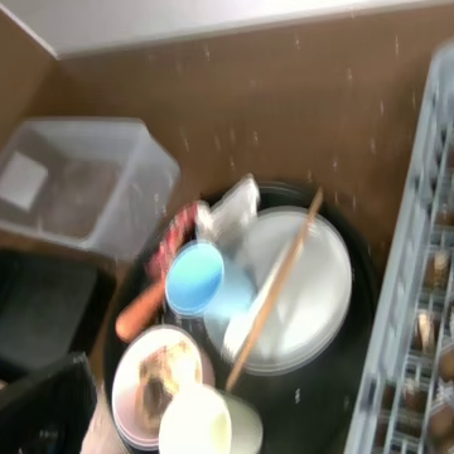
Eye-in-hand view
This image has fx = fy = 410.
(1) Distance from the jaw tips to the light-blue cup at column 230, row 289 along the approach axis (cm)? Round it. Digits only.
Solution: 29
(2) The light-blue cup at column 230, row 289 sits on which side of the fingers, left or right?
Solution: left
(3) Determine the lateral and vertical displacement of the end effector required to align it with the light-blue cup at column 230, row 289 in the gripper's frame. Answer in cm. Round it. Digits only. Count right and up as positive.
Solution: (-6, -17)
